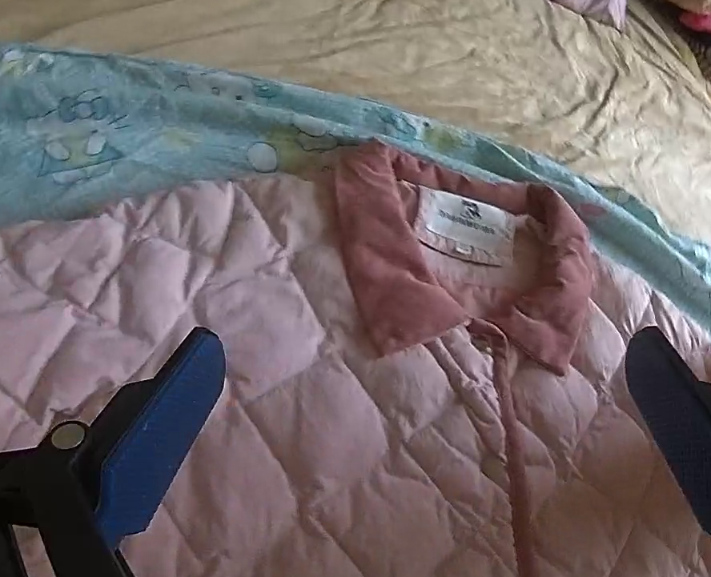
1. What's the range from the camera to the surface at 485,179, in millimetres?
452 millimeters
2. How big is the depth gap between the surface at 485,294 and the surface at 79,252, in millimetres?
106 millimeters
3. How far is the surface at 485,294 away from the surface at 684,107, in millimetres?
778 millimeters
4. At what distance from the camera does the surface at 382,460 appear, in millimetres?
284 millimeters
